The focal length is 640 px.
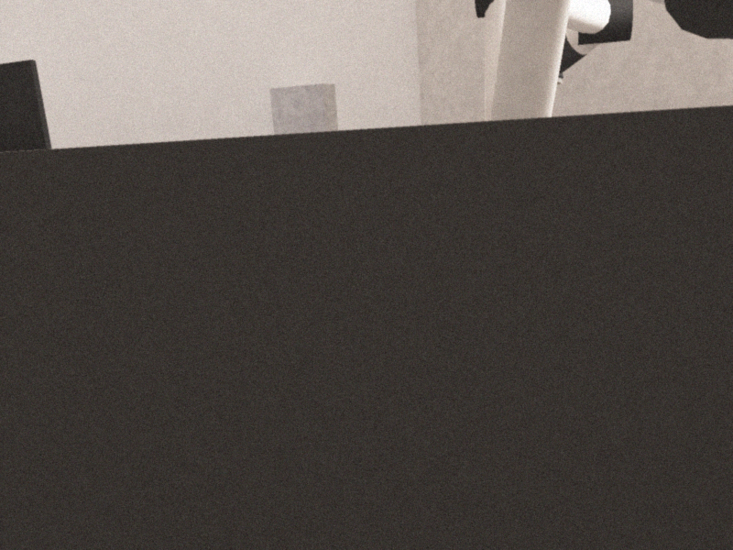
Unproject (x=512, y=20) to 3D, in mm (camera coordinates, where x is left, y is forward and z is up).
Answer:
(-157, 685, 274)

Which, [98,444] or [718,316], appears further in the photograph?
[98,444]

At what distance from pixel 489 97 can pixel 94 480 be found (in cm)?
87.2

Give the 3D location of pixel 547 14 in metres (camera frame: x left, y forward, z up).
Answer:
(-0.190, 0.669, 0.274)

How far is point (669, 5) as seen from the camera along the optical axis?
461 millimetres

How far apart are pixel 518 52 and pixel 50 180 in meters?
0.501

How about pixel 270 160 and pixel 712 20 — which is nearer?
pixel 712 20

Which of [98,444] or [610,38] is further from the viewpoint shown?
[610,38]

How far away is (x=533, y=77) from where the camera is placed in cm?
69.4

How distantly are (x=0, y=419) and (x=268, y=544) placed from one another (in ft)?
1.197

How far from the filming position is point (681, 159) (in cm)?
41.4

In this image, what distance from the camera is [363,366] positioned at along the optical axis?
1.784 ft

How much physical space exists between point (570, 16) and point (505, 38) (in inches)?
24.32

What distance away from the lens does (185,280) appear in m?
0.593

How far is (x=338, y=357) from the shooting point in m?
0.551

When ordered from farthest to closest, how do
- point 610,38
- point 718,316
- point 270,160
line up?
point 610,38
point 270,160
point 718,316

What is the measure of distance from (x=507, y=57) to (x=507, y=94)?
4.0 centimetres

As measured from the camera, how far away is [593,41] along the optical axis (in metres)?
1.314

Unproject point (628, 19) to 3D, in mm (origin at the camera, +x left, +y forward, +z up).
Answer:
(-519, 1262, 506)

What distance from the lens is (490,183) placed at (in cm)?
46.4

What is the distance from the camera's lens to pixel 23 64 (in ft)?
2.545

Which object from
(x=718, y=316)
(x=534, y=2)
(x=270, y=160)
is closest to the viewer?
(x=718, y=316)

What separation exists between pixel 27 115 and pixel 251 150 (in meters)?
0.428
